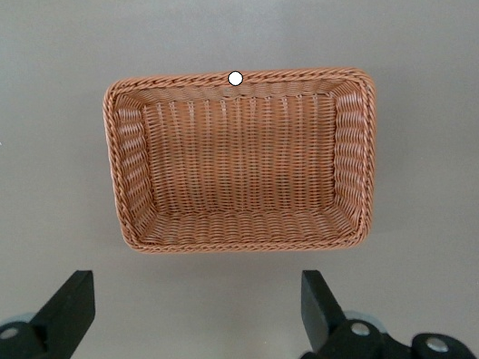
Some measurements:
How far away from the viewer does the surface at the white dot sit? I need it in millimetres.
About 433 mm.
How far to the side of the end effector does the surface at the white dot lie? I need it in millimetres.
28 mm right.
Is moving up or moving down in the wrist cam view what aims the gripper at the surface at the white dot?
Up.
